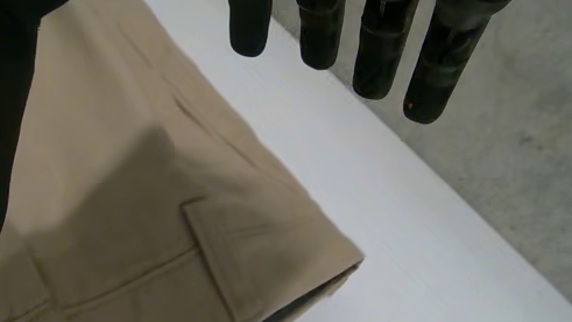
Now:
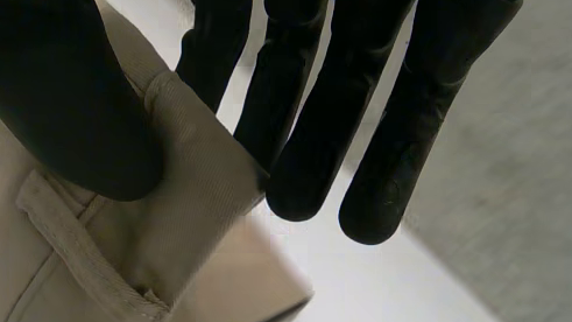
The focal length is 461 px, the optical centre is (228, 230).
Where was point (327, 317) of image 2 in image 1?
[372, 280]
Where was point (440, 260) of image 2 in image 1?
[474, 207]
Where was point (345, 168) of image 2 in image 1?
[368, 106]
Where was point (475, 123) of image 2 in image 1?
[523, 46]
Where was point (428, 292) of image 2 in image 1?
[467, 243]
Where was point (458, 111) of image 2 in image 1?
[503, 33]
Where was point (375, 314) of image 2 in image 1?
[420, 272]
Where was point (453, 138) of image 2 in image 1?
[496, 66]
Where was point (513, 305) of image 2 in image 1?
[555, 253]
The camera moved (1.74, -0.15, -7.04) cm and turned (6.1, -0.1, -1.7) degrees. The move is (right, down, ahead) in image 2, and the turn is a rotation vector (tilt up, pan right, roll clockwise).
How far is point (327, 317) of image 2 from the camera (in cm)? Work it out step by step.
In image 1: (372, 280)
Lens distortion: small
Without the rotation = (372, 280) rotated by (-6.1, 0.1, 1.7) degrees = (373, 335)
Parallax in x = 373 - 327 = 46 px
Pixels from centre = 373 - 228 = 145 px
Depth = (focal length * move right - pixels from centre * move ahead) / parallax = (461 * 1.74 - 145 * (-7.04)) / 46 = (802.14 - (-1020.8)) / 46 = 1822.94 / 46 = 39.6 cm
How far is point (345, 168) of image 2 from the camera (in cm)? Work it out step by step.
In image 1: (368, 106)
Lens distortion: small
Without the rotation = (368, 106) rotated by (-6.1, 0.1, 1.7) degrees = (369, 161)
Parallax in x = 369 - 345 = 24 px
Pixels from centre = 369 - 228 = 141 px
Depth = (focal length * move right - pixels from centre * move ahead) / parallax = (461 * 1.74 - 141 * (-7.04)) / 24 = (802.14 - (-992.64)) / 24 = 1794.78 / 24 = 74.8 cm
